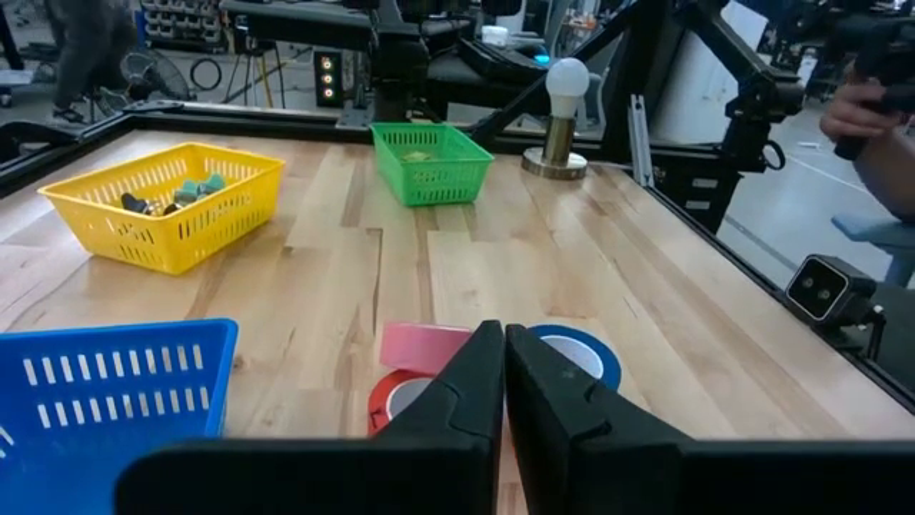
Where does the blue roll sit relative to the end effector, in its frame, along all three axes (cm)? Round it. Reply in plain English.
=> It needs 6 cm to the right, 8 cm down and 12 cm forward.
Along the approach axis only, how far from the fingertips to the green basket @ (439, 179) (cm)? Round it. Reply in plain English.
=> 43 cm in the pointing direction.
Is my end effector aligned on the green basket inside 2 cm?
=> No.
